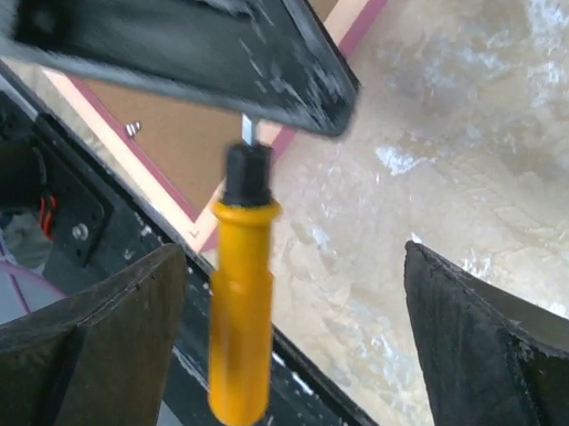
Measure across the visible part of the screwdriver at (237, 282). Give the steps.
Actual size ≈ 1.7 cm
Edge pixels: (210, 281), (272, 285)
Size in pixels = √((272 − 210)² + (285 − 281)²) = 62 px
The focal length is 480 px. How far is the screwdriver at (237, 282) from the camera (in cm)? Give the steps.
Distance from the camera = focal length × actual size ÷ size in pixels = 480 × 1.7 ÷ 62 = 13.2 cm
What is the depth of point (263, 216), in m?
0.125
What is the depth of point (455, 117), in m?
0.251
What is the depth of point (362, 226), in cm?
28.3
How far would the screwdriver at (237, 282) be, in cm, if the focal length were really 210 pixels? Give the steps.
Distance from the camera = focal length × actual size ÷ size in pixels = 210 × 1.7 ÷ 62 = 5.8 cm
